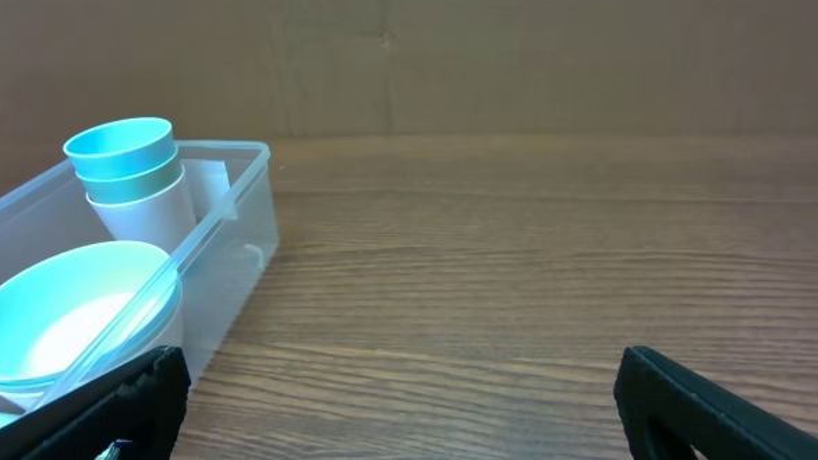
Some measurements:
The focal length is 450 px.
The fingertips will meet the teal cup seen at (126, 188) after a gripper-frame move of 20.9 cm to the left, 5.9 cm down and 24.6 cm forward.
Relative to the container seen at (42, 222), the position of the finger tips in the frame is lower.
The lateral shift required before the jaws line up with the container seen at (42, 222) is 29.1 cm to the left.
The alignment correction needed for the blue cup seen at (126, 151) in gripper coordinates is 20.2 cm to the left and 2.9 cm down.
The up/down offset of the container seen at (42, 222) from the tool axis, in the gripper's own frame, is 9.2 cm down.
